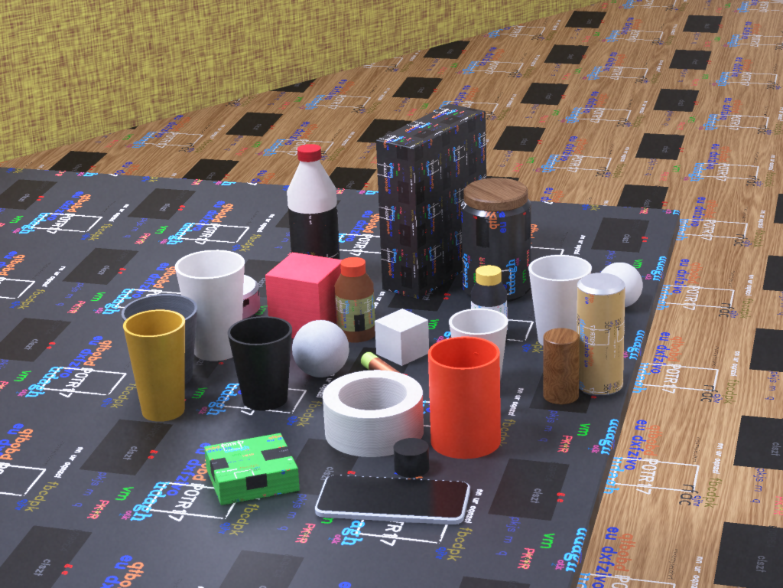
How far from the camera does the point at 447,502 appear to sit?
5.842ft

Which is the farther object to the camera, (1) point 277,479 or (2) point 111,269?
(2) point 111,269

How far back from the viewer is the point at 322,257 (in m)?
2.167

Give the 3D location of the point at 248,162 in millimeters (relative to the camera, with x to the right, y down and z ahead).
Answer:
(-400, -368, 4900)

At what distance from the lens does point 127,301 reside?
89.24 inches

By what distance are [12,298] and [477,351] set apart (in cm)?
70.8

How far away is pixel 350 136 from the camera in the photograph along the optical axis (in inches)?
199.26

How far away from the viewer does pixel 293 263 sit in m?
2.153

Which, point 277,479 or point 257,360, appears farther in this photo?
point 257,360

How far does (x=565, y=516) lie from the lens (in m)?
1.764

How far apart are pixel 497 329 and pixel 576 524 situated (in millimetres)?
293

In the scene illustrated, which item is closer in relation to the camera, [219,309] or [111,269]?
[219,309]

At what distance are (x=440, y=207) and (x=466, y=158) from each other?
0.077m

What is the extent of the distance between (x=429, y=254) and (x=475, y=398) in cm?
42.3

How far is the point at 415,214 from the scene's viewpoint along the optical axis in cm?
218.8

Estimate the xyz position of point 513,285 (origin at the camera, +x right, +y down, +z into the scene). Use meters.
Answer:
(0.154, -0.010, 2.208)

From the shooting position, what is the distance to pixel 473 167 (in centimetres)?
227.2
